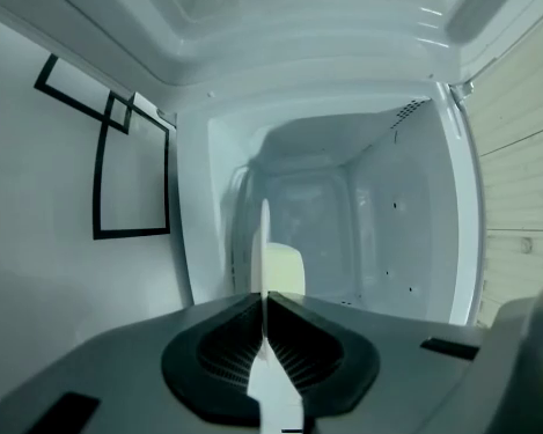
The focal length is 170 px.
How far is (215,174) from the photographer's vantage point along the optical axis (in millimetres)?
117

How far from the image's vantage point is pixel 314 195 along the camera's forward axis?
1.149 feet

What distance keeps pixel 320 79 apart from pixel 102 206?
0.476ft

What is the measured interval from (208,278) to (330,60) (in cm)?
15.7

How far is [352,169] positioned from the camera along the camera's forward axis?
323 millimetres

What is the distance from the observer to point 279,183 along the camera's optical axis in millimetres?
354

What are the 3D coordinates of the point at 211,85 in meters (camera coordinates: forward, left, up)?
(0.083, 0.035, 0.077)

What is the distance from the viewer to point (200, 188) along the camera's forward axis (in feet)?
0.376

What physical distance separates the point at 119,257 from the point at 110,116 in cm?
8.5

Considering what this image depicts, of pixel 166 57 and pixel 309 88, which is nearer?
pixel 166 57

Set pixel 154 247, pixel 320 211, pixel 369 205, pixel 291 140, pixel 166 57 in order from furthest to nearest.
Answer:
1. pixel 320 211
2. pixel 369 205
3. pixel 291 140
4. pixel 154 247
5. pixel 166 57

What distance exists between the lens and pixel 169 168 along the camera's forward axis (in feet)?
0.421

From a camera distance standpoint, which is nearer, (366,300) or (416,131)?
(416,131)

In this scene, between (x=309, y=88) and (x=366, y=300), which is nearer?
(x=309, y=88)

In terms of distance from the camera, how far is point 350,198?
344 mm

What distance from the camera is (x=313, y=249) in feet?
1.163

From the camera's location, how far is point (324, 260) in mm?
353

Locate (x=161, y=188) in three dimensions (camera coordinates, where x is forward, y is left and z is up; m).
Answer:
(0.118, 0.083, 0.021)

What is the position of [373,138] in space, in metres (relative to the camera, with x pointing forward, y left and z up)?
(0.194, -0.130, 0.098)

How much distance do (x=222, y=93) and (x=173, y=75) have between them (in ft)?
0.105

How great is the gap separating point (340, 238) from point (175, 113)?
13.60 inches

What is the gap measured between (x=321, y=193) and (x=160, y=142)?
29.9cm

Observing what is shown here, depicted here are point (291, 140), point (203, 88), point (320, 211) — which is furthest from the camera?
point (320, 211)
